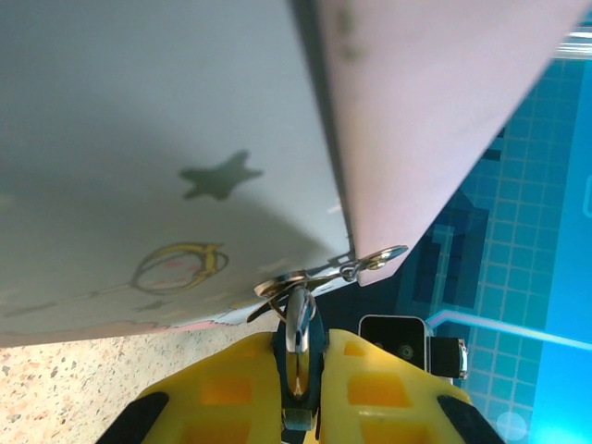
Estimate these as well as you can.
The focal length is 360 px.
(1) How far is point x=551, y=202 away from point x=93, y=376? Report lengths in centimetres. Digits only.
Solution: 69.5
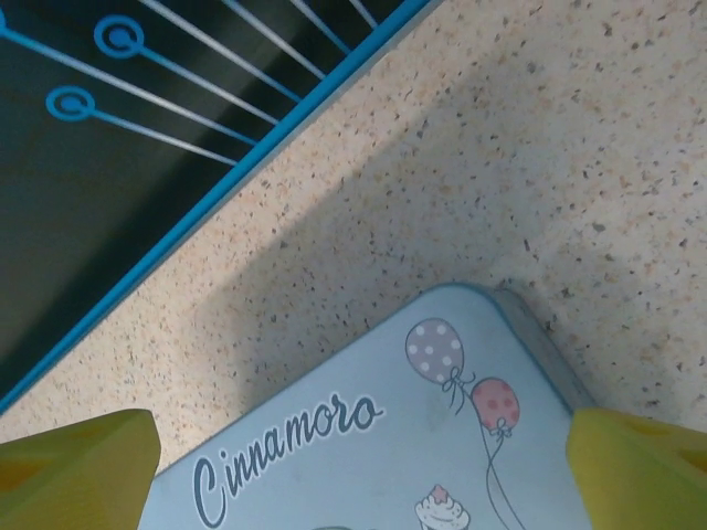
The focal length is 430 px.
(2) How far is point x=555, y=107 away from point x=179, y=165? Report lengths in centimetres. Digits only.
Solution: 19.1
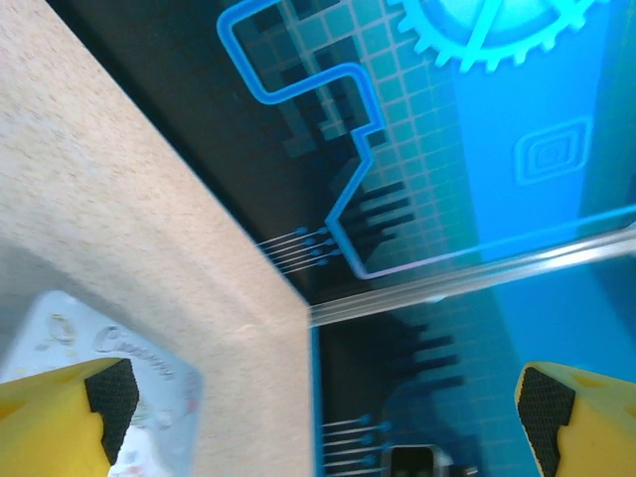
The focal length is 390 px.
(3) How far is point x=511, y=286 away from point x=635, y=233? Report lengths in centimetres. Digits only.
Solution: 25.6
